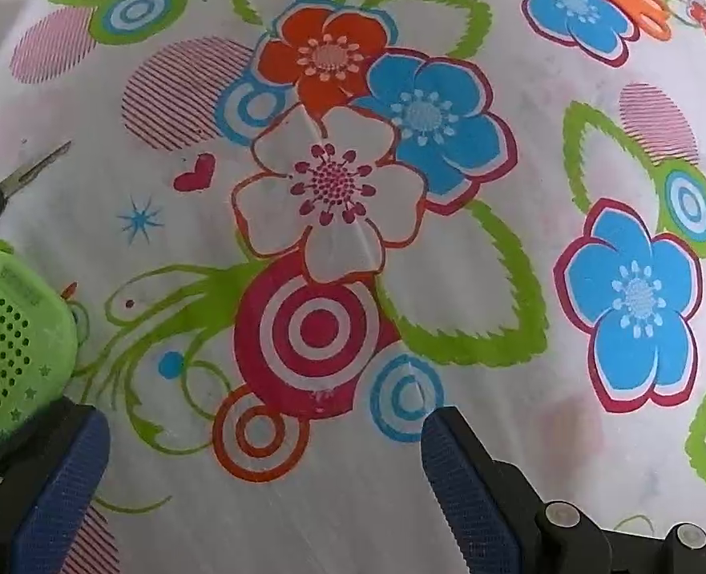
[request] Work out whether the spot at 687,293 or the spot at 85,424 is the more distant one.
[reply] spot at 687,293
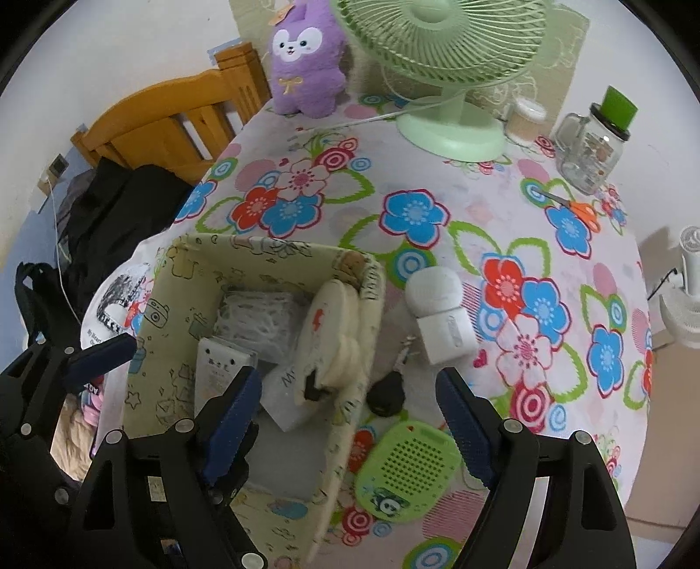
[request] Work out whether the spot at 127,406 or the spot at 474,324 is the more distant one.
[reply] spot at 474,324
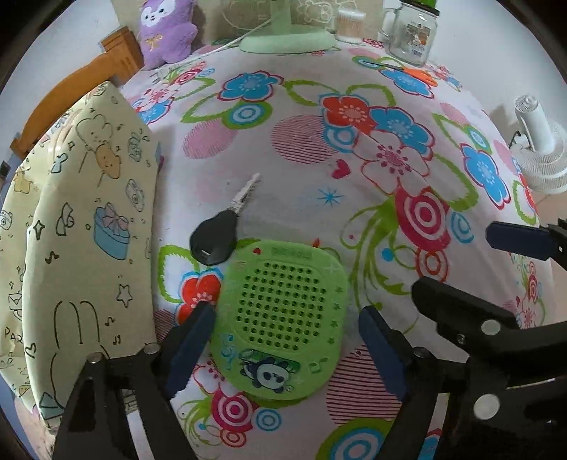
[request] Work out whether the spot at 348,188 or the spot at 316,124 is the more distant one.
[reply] spot at 316,124
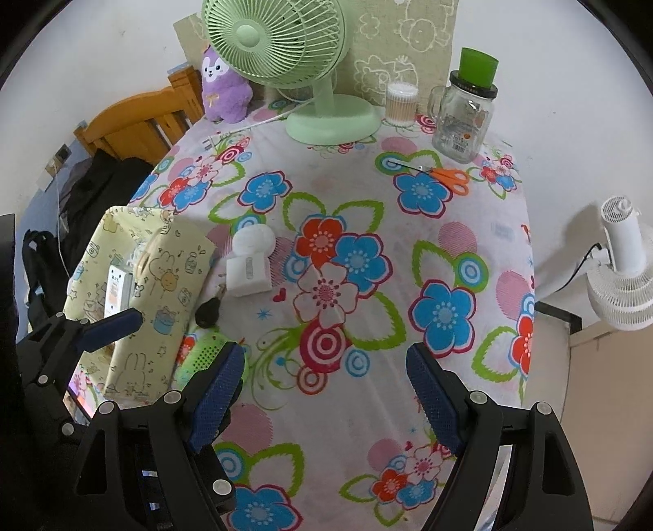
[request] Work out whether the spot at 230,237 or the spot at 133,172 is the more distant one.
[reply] spot at 133,172
